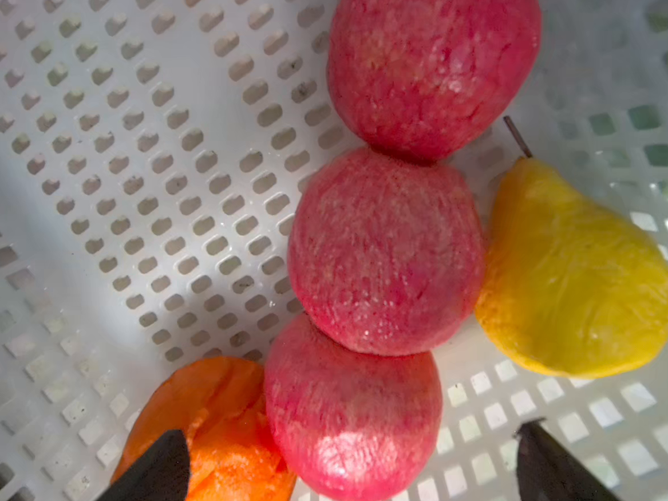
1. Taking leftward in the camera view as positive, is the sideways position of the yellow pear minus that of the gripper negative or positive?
Negative.
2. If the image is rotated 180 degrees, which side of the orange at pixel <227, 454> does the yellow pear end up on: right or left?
Left.
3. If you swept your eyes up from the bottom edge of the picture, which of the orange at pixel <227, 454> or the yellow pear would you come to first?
The orange.
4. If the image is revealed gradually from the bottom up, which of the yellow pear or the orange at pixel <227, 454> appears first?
The orange.
